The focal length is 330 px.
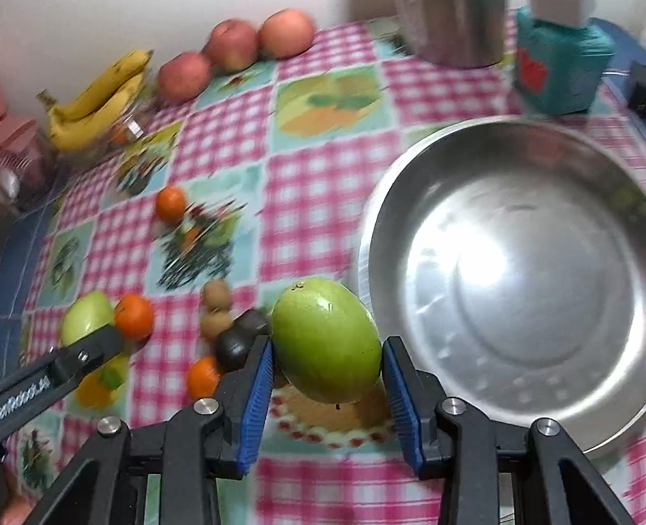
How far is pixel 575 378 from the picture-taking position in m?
0.15

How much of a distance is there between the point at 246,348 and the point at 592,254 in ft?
0.80

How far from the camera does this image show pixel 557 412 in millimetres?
144

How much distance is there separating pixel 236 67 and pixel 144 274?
300 mm

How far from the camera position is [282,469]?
17.9cm

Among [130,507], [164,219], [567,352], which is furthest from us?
[164,219]

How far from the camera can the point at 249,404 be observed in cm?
7.8

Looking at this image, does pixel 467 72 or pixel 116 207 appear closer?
pixel 467 72

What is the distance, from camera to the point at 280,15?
1.064ft

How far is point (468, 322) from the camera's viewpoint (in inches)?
7.37

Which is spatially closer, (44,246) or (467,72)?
(467,72)

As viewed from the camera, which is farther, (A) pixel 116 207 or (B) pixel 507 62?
(A) pixel 116 207

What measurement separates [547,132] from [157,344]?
355 millimetres

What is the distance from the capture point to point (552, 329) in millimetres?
168

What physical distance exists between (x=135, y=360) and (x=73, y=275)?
17.8 cm

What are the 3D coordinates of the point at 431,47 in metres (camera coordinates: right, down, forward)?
(0.114, -0.226, 0.277)

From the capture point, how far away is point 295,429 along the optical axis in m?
0.19

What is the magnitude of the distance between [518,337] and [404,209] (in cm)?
11.3

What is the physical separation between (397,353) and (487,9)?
33.1 cm

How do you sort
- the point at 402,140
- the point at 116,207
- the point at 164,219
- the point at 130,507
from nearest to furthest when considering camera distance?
the point at 130,507 < the point at 402,140 < the point at 164,219 < the point at 116,207

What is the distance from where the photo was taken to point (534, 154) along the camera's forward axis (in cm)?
20.2

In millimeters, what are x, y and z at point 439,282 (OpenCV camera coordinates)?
(75, 13, 202)

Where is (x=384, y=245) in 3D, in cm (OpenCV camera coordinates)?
(3.8, -1.1, 20.2)
